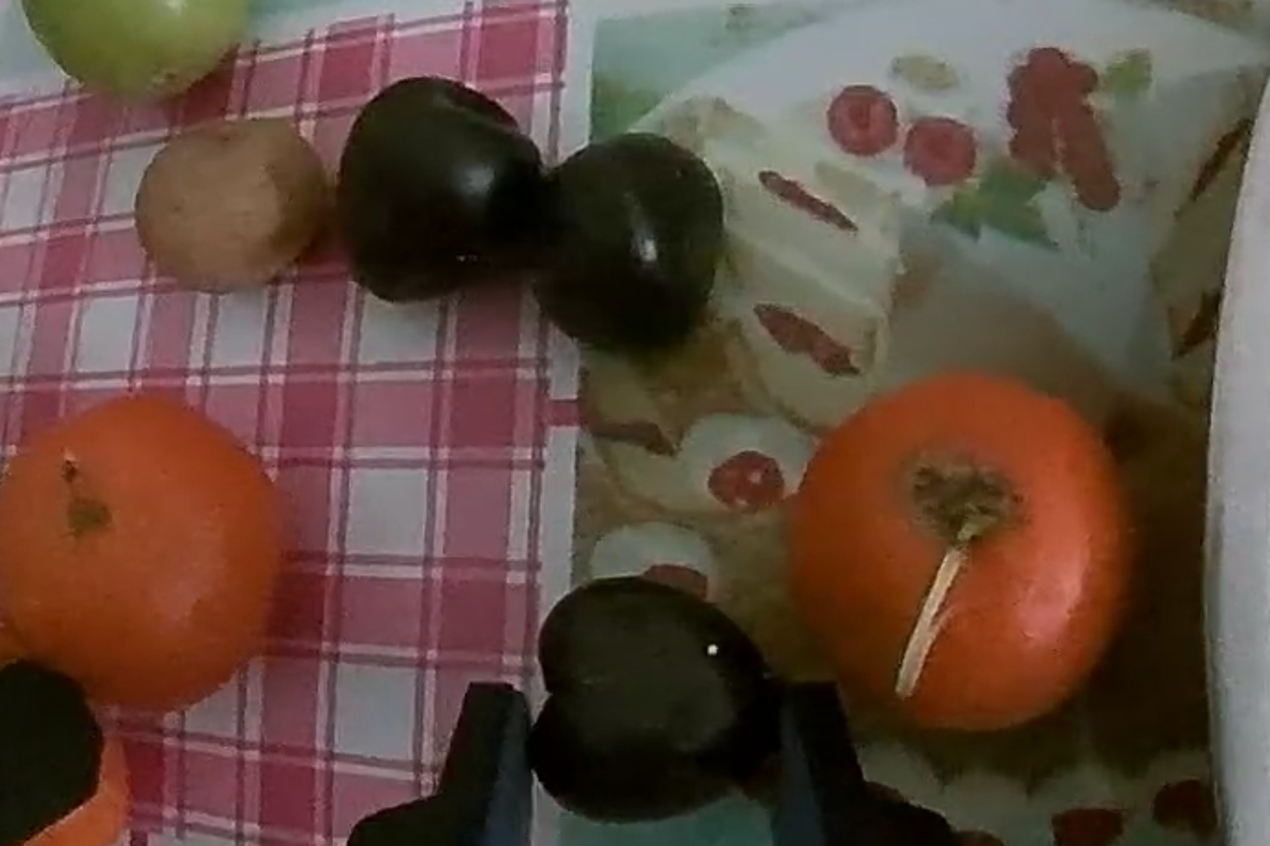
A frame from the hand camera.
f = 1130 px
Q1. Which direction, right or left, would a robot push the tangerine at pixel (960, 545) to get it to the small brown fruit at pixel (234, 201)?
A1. Left

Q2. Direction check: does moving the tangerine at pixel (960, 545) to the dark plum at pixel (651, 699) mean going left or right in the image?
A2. Left

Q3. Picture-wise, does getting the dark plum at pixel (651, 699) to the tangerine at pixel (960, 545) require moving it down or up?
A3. Up

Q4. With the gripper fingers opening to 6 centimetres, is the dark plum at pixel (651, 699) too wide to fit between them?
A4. No

